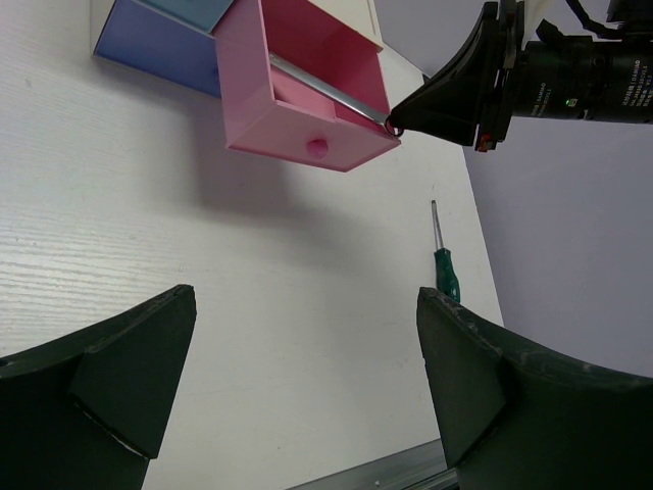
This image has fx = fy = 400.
**Question:** Using depth, how far is the point at (x=95, y=303) from the point at (x=79, y=380)?
**Answer:** 0.260 meters.

**Question:** Could you figure out which of the point at (x=355, y=473) and the point at (x=79, y=380) is farther away?
**Answer:** The point at (x=355, y=473).

**Question:** Find the depth of the point at (x=146, y=147).
**Answer:** 0.373 meters.

